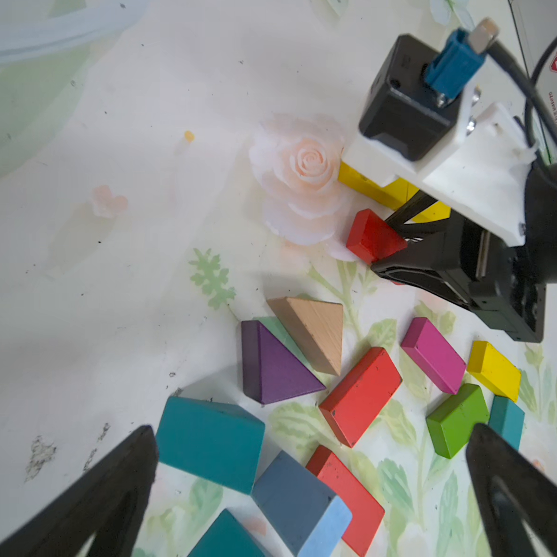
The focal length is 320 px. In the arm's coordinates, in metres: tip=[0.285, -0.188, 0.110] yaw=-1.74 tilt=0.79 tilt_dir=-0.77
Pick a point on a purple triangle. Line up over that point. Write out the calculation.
Purple triangle: at (274, 374)
Spot straight below the gripper: (227, 384)
Error right in the picture ≈ 0.018 m
Error up in the picture ≈ 0.008 m
Picture right, in the arm's axes = (cos(yaw), sin(yaw)) = (cos(-1.74), sin(-1.74)) = (-0.168, -0.986)
Picture up, in the arm's axes = (-sin(yaw), cos(yaw)) = (0.986, -0.168)
Move = error right × picture right + error up × picture up = 0.018 × (-0.168, -0.986) + 0.008 × (0.986, -0.168) = (0.005, -0.019) m
Target = tip + move = (0.285, -0.188) + (0.005, -0.019) = (0.290, -0.207) m
Length of the move = √(0.005² + (-0.019)²) = 0.01965 m
Already lined up (within 0.02 m)? 0.01965 < 0.02, so yes
